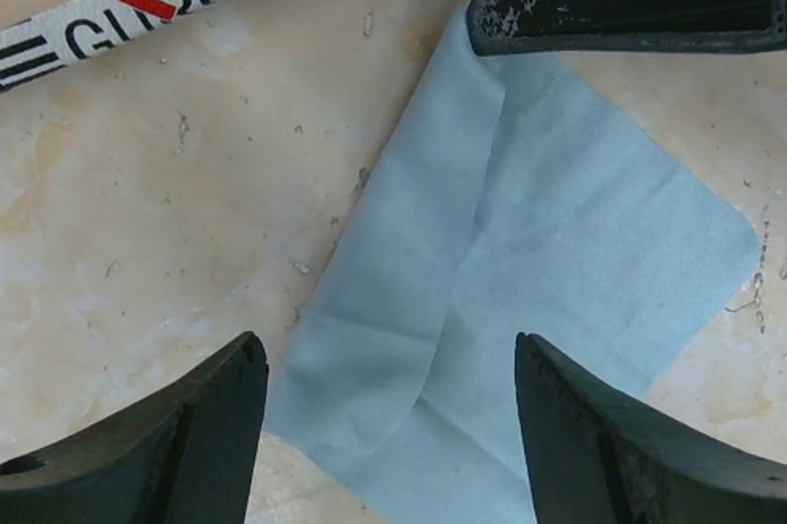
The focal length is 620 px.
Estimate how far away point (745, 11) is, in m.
0.104
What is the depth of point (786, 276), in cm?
17.5
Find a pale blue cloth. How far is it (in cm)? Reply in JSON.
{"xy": [521, 208], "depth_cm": 17.6}
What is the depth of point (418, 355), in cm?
18.3
